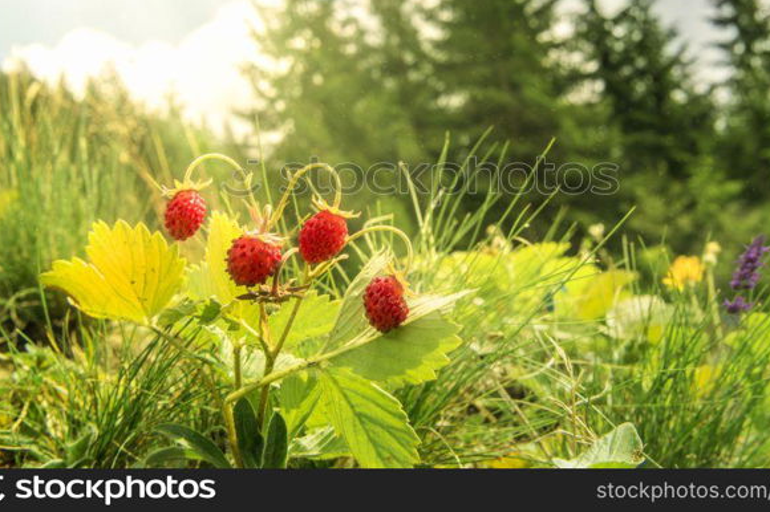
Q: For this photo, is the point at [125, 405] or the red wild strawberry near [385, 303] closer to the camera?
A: It looks like the red wild strawberry near [385, 303] is nearer.
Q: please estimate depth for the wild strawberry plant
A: I'd estimate 255 mm.
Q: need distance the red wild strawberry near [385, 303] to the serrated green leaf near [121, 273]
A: I'd say 70 mm.
